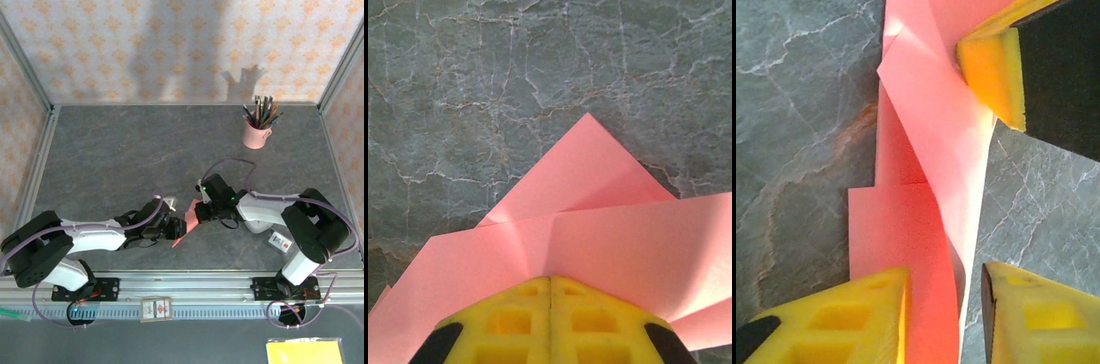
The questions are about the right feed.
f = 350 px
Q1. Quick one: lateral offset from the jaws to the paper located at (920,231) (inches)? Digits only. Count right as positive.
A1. -0.4

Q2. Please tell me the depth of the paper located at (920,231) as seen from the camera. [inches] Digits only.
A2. 4.7

